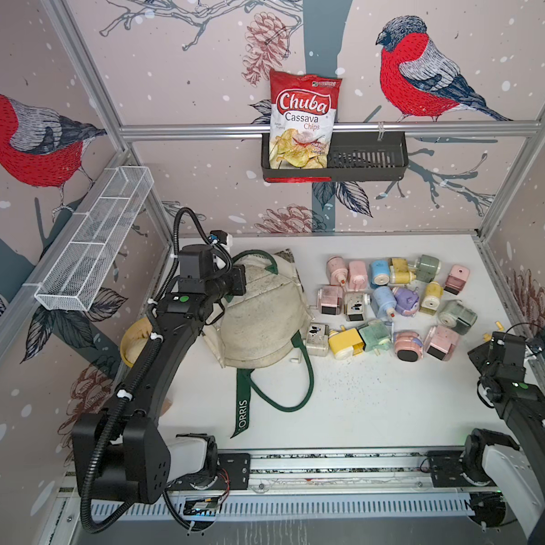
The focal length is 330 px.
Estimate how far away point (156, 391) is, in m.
0.449
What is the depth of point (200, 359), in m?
0.933
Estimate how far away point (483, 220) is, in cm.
122.9
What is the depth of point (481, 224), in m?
1.247
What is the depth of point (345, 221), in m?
1.240
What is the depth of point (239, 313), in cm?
102.5
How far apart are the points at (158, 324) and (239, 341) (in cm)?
44.4
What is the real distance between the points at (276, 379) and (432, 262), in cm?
59.1
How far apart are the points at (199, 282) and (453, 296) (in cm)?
80.0
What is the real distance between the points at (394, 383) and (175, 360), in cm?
60.8
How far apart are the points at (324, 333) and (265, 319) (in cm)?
19.2
